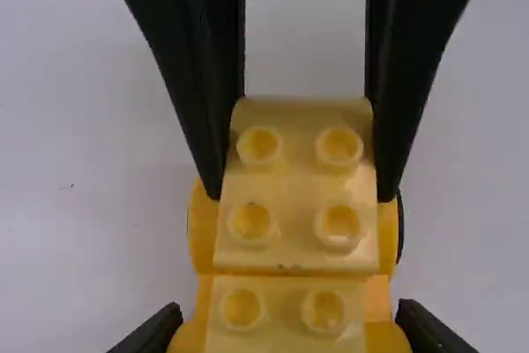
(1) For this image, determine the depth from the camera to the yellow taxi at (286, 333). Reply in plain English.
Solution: The depth is 2.5 inches.
